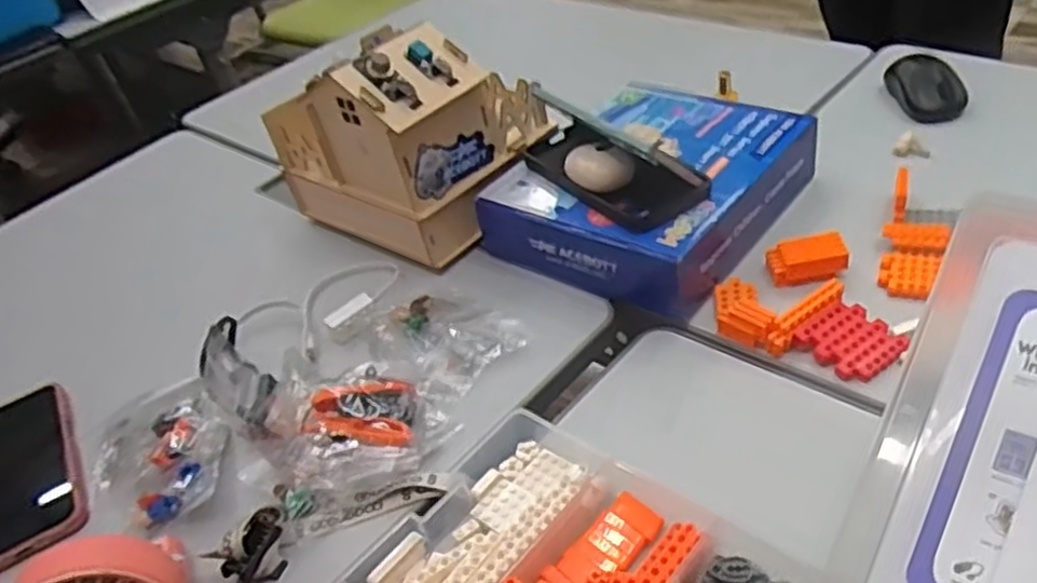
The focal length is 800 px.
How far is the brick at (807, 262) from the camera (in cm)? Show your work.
Edges: (765, 266), (849, 250)
True size ≈ 6.6 cm
Apparent size = √((849 − 765)² + (266 − 250)²) = 86 px
Depth = focal length × true size ÷ apparent size = 800 × 6.6 ÷ 86 = 61.4 cm
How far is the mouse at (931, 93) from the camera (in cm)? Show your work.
Edges: (886, 90), (967, 90)
True size ≈ 7.9 cm
Apparent size = 967 − 886 = 81 px
Depth = focal length × true size ÷ apparent size = 800 × 7.9 ÷ 81 = 78.0 cm
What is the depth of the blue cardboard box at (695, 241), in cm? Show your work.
Edges: (475, 201), (796, 199)
True size ≈ 27.3 cm
Apparent size = √((796 − 475)² + (201 − 199)²) = 321 px
Depth = focal length × true size ÷ apparent size = 800 × 27.3 ÷ 321 = 68.0 cm
